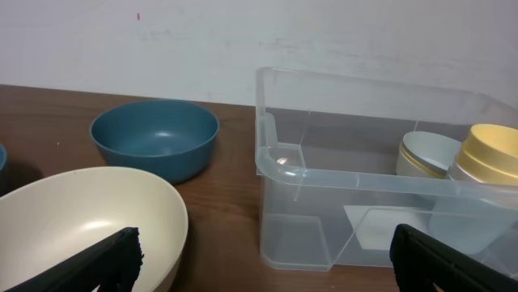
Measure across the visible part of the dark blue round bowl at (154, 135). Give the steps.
Physical size ≈ 16.4 cm
Edge pixels: (96, 118), (211, 151)
Size in pixels = √((211 − 96)² + (151 − 118)²) = 120 px
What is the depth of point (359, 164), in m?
0.452
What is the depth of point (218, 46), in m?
0.544
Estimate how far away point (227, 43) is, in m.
0.541
